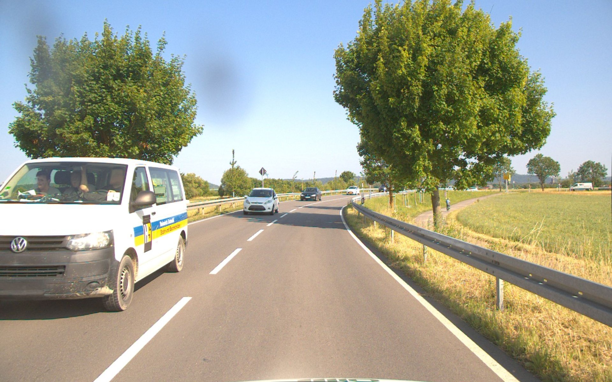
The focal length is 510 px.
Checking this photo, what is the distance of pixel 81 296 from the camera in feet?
23.5

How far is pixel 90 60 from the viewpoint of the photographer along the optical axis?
22133mm

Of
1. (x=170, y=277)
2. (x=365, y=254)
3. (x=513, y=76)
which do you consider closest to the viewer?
(x=170, y=277)

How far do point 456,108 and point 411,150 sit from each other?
6.70 ft

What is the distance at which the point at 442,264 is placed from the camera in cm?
997

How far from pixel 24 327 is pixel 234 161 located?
137 feet

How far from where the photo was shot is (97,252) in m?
6.62

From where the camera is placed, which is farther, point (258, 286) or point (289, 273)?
point (289, 273)

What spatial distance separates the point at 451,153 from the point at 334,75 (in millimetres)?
6805

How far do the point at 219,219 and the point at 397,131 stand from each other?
1021 cm

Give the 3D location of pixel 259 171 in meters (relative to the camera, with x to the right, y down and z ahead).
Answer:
(-4.94, -1.48, 49.82)

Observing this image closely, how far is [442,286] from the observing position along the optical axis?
784 cm

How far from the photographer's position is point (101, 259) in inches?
264

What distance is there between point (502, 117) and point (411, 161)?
3.65 meters

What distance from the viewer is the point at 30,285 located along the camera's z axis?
725cm

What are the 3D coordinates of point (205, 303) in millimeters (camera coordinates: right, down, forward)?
(-1405, 1464, 6835)

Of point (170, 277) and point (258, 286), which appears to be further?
point (170, 277)

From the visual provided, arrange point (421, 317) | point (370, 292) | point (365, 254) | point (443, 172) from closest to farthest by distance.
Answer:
point (421, 317) < point (370, 292) < point (365, 254) < point (443, 172)

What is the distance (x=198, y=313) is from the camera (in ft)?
20.7

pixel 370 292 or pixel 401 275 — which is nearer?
pixel 370 292

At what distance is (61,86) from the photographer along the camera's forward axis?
21.8 meters

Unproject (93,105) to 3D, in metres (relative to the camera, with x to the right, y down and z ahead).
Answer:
(-9.20, -3.32, 21.75)

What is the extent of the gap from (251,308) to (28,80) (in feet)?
61.6
